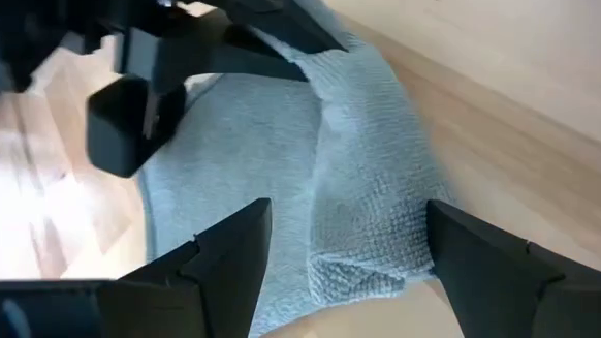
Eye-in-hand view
To face the grey cloth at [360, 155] head-on, the arm should shift in its camera frame up.
The forward offset of the grey cloth from the gripper's fingertips along the gripper's pointing direction is one inch.
